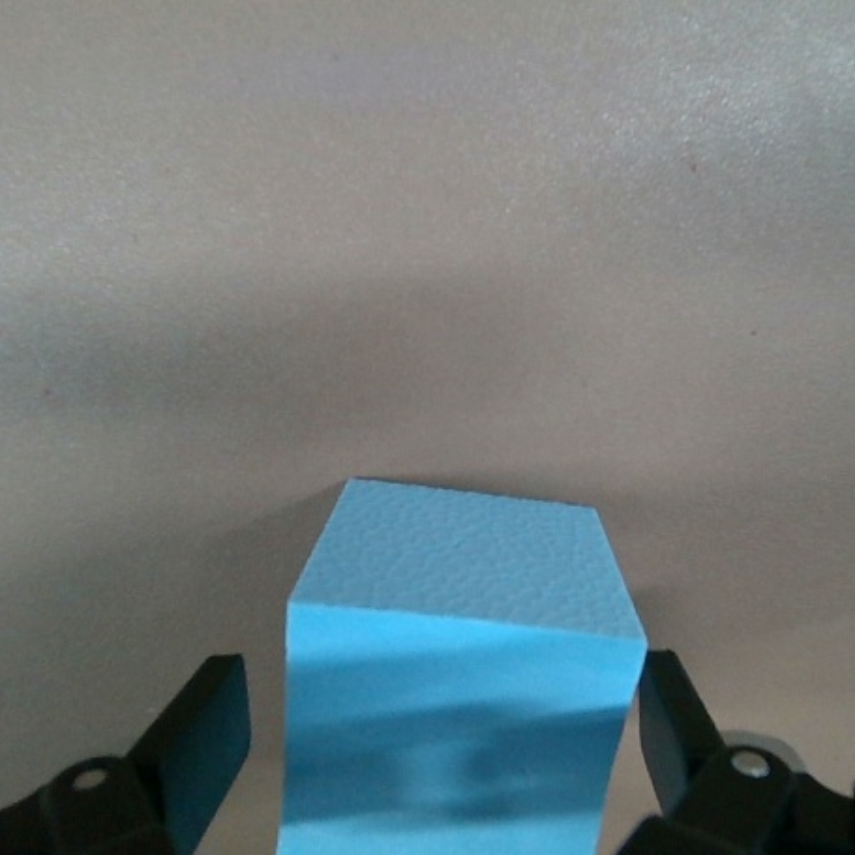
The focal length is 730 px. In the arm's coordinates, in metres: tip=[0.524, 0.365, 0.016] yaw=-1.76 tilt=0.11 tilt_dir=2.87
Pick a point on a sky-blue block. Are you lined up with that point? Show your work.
Sky-blue block: at (450, 687)
Going straight down, the gripper lands at: (444, 672)
Offset right in the image ≈ 0.004 m
Offset up in the image ≈ 0.022 m (as if seen from straight overhead; perspective puts the point's pixel below the landing spot)
Image right, in the arm's axes = (cos(yaw), sin(yaw)) = (cos(-1.76), sin(-1.76)) = (-0.188, -0.982)
Image up, in the arm's axes = (-sin(yaw), cos(yaw)) = (0.982, -0.188)
Move = offset right × image right + offset up × image up = 0.004 × (-0.188, -0.982) + 0.022 × (0.982, -0.188) = (0.021, -0.008) m
Goal = tip + move = (0.524, 0.365) + (0.021, -0.008) = (0.545, 0.357) m
Length of the move = √(0.021² + (-0.008)²) = 0.022 m
Lined up (within 0.02 m)? 0.022 ≥ 0.02, so no
